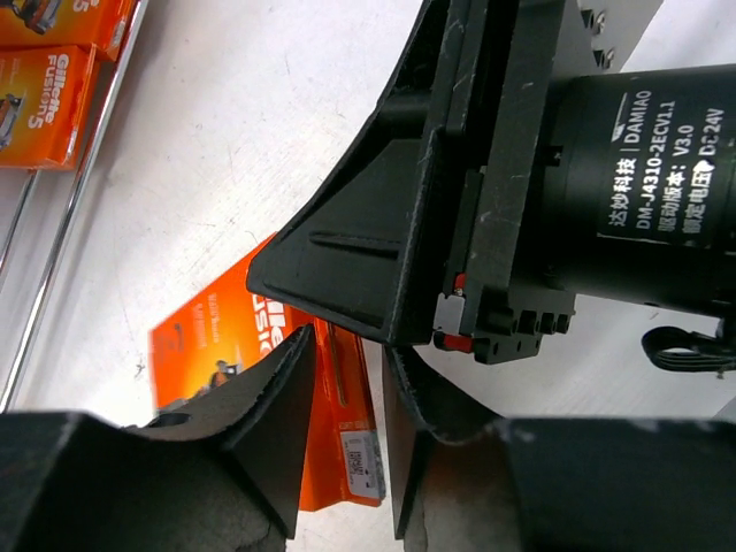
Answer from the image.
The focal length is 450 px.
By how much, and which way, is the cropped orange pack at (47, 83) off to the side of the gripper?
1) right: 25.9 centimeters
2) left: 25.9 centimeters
2) left: 25.9 centimeters
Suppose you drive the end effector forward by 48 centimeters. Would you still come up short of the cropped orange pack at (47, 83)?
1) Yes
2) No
2) No
